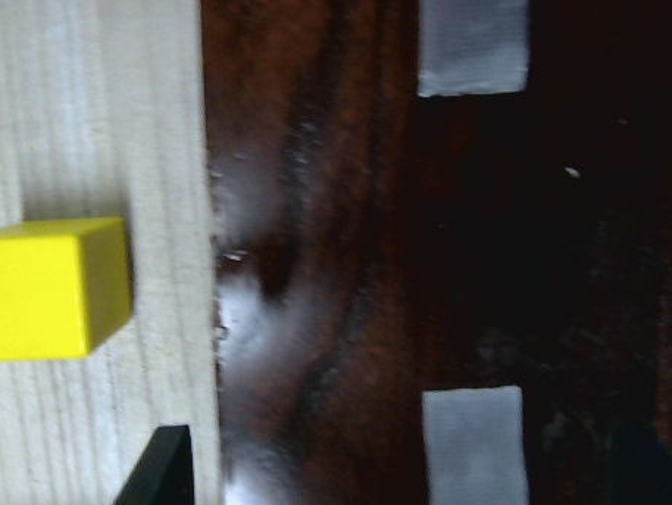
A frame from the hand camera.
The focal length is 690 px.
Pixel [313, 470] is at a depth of 21.9 cm.
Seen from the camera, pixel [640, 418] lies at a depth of 21.7 cm.
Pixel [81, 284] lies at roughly 23.9 cm from the camera.
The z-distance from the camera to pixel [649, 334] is 21.2 cm.
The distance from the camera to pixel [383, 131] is 19.8 cm.
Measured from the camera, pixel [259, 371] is 21.2 cm away.
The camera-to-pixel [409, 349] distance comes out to 21.1 cm.
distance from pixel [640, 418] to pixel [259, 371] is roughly 12.0 cm
